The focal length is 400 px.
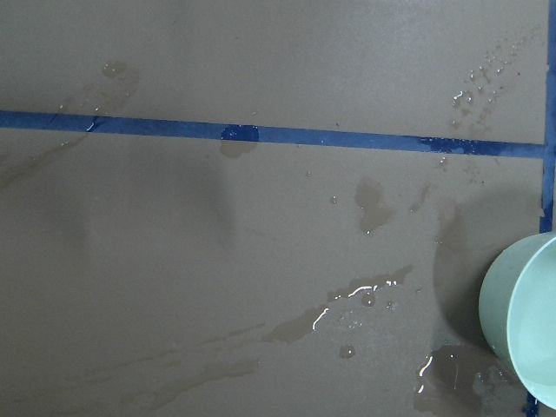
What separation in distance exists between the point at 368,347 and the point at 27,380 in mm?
213

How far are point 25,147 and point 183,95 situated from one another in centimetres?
9.6

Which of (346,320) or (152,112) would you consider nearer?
(152,112)

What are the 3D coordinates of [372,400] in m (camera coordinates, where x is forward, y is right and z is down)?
(0.274, 0.064, 0.129)

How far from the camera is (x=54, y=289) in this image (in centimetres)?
24.1

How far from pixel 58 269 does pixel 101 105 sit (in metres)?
0.10

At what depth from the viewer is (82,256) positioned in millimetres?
242

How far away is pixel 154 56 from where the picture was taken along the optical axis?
9.61 inches

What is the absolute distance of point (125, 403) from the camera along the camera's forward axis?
24.9 cm

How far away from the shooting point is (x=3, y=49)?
23.1 centimetres

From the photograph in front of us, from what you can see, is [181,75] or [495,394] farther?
[495,394]

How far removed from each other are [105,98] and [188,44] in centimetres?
5.9

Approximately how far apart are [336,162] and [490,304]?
0.14 metres

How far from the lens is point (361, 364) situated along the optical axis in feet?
0.89

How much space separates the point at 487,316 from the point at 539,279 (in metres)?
0.05

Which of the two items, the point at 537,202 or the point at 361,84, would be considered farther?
the point at 537,202

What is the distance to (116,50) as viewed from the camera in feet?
0.79

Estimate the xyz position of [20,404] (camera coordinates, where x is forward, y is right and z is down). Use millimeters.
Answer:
(240, -154, 116)

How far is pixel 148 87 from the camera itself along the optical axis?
24.4 cm

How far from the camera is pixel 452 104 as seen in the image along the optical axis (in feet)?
0.90

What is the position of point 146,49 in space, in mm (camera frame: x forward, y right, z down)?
(243, -79, -98)
